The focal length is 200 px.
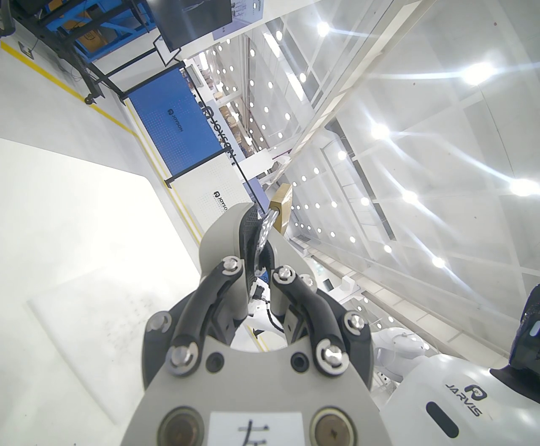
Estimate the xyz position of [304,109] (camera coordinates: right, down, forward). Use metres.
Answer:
(1.216, -3.305, 5.803)

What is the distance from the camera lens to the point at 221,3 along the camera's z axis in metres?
1.888

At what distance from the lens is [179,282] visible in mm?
601

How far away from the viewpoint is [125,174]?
23.25 inches

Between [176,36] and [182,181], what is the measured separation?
70.59 inches

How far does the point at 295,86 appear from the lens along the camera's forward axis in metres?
5.628

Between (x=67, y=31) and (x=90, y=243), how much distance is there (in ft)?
9.524

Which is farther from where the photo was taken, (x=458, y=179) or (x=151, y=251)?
(x=458, y=179)

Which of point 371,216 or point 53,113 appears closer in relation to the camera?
point 53,113

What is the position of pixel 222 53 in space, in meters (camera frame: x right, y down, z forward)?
(-1.500, -6.316, 7.236)

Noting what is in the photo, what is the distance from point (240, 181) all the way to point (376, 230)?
4672 mm

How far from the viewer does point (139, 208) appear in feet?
1.901

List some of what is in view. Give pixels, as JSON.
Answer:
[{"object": "padlock", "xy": [282, 207]}]

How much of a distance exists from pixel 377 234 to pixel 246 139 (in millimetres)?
5923

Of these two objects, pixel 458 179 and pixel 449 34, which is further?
pixel 458 179

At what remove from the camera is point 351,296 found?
6.592m

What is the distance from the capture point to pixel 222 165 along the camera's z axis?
3191mm

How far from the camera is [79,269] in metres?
0.305
